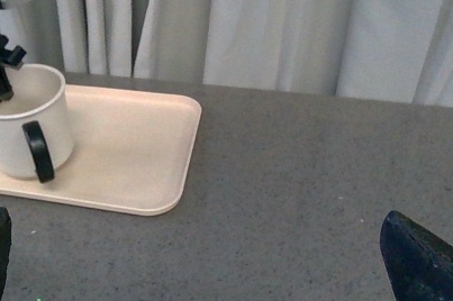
Q: In which direction and by how much should the end effector translate sideways to align with the mug at (26, 128)?
(A) 136 mm to the right
(B) 136 mm to the left
A: B
Q: Given the gripper's current pointing direction, how far ahead of the fingertips is the mug at (26, 128)?
(A) 606 mm
(B) 67 mm
(C) 290 mm
(D) 139 mm
A: C
